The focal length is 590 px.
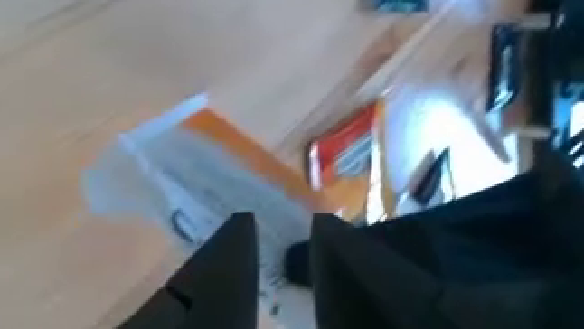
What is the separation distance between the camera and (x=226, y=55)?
19.7 centimetres

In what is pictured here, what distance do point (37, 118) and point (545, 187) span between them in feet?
0.44

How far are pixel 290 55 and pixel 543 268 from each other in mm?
123

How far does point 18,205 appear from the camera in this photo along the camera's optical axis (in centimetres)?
14.1

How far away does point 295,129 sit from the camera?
0.784 feet

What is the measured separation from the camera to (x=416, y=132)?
0.34 m

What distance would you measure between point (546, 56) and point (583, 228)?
41.2 centimetres

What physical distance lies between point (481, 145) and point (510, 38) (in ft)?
0.28

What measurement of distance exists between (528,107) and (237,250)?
0.51m

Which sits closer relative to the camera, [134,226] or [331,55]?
[134,226]

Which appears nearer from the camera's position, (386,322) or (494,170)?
(386,322)

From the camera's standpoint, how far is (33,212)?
145 mm

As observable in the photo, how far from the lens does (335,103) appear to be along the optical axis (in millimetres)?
262

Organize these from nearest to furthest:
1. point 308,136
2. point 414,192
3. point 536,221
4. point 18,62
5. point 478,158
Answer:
point 18,62 < point 536,221 < point 308,136 < point 414,192 < point 478,158

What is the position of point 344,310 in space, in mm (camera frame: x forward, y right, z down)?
(85, 7, 21)

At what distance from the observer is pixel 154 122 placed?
0.572 feet

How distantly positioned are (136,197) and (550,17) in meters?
0.43

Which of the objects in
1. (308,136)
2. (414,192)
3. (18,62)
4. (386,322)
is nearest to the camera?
(386,322)

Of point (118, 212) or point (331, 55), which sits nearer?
point (118, 212)

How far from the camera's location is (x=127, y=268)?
175mm

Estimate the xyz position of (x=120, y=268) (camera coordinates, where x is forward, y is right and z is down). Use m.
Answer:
(0.172, -0.051, 0.031)

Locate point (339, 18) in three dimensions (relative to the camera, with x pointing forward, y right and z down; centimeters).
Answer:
(25.4, 2.0, -6.3)

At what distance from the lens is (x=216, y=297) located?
71mm
